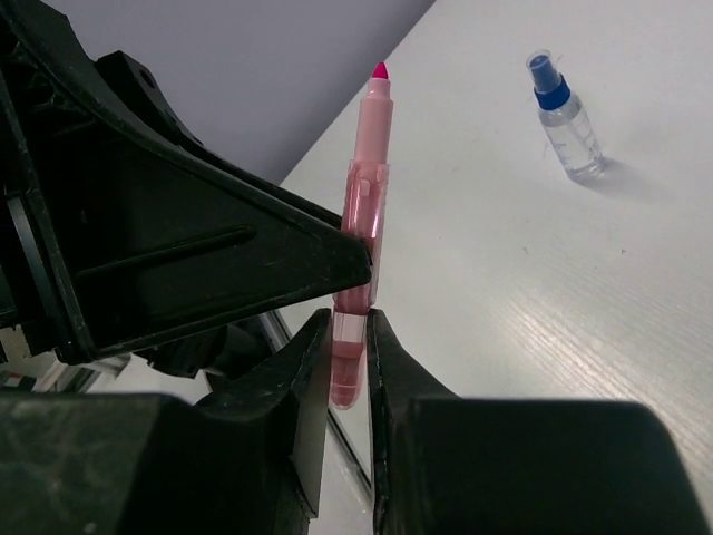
From this vantage point, how far off is pixel <453, 358>? (in millimeters) A rough figure will do. 385 millimeters
Work out whether pixel <646, 397> or pixel <82, 125> is the more distant one. pixel <646, 397>
Please identify which of pixel <280, 194> and pixel <531, 259> is nearest the camera. pixel <280, 194>
